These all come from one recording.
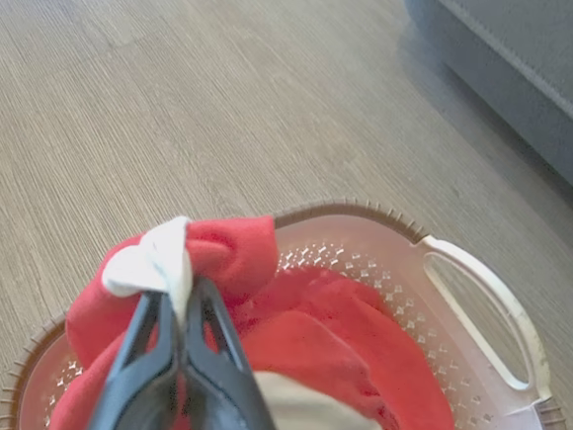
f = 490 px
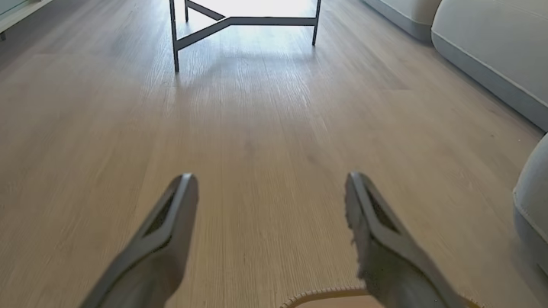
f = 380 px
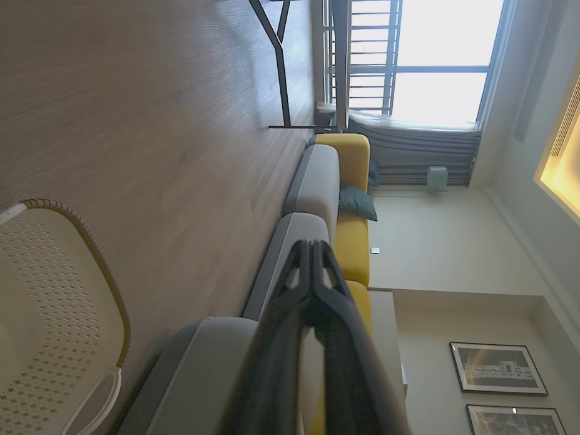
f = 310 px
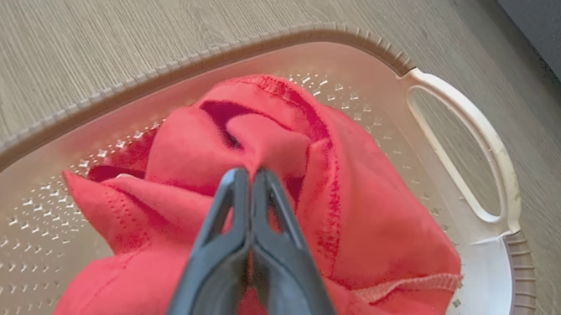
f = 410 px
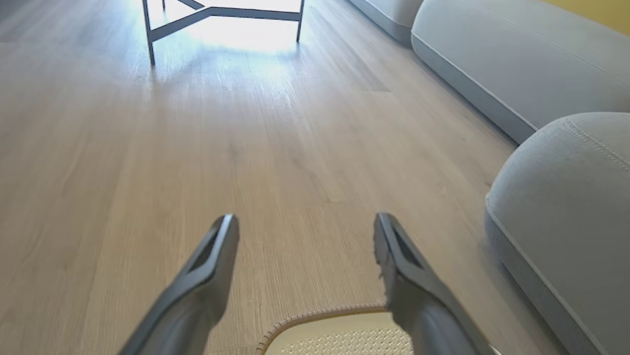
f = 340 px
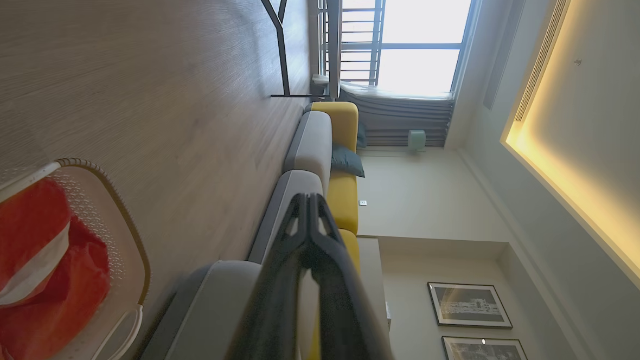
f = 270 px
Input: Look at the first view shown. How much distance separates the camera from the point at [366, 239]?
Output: The distance from the camera to the point at [366, 239] is 35.5 cm.
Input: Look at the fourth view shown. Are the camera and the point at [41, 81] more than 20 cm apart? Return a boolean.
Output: true
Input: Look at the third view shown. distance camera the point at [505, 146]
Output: The distance between the lens and the point at [505, 146] is 328.6 cm.
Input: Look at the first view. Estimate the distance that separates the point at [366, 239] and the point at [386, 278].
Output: The real-world distance between the point at [366, 239] and the point at [386, 278] is approximately 3.7 cm.
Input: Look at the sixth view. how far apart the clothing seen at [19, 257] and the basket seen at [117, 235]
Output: In the real scene, the clothing seen at [19, 257] and the basket seen at [117, 235] are separated by 13.1 cm, point to point.
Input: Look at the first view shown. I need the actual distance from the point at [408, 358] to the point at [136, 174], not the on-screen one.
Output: As the crow flies, the point at [408, 358] to the point at [136, 174] is 32.0 cm.
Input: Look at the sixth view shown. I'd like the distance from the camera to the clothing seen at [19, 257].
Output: From where the picture was taken, the clothing seen at [19, 257] is about 32.0 cm away.
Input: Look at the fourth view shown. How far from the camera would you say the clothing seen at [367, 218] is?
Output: The camera is separated from the clothing seen at [367, 218] by 12.8 cm.
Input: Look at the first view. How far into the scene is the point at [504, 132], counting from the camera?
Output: The camera depth at the point at [504, 132] is 59.5 cm.
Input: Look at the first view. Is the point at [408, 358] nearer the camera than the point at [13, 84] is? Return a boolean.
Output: true
